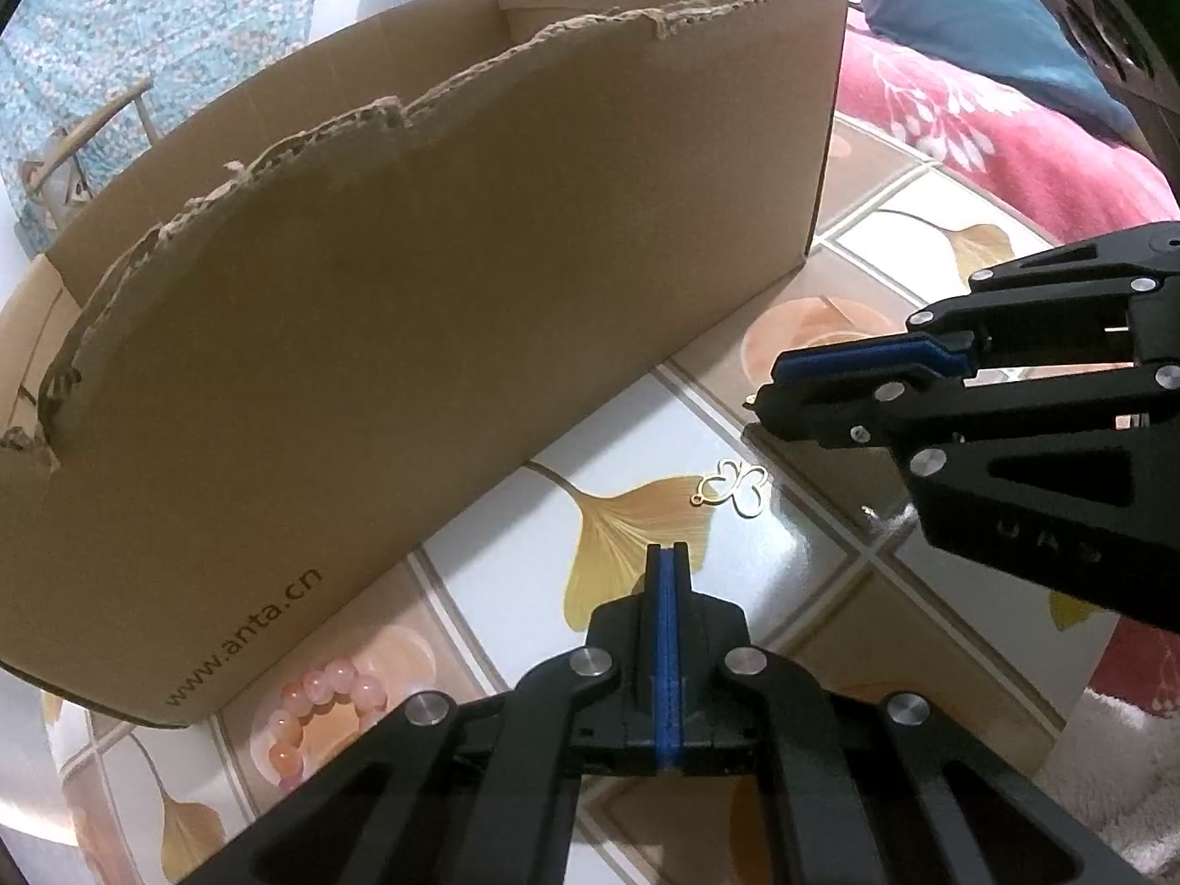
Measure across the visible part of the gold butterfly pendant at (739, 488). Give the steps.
True size ~ 2.0 cm
Edge pixels: (701, 479), (771, 496)
Apparent size = sqrt((771 - 701)**2 + (496 - 479)**2) = 72 px
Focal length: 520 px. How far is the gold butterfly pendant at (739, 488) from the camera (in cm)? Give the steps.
Depth = focal length * true size / apparent size = 520 * 2.0 / 72 = 14.4 cm
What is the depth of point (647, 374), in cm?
16.6
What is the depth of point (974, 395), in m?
0.088
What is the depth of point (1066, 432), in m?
0.073
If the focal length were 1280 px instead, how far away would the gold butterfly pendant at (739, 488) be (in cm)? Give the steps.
Depth = focal length * true size / apparent size = 1280 * 2.0 / 72 = 35.6 cm
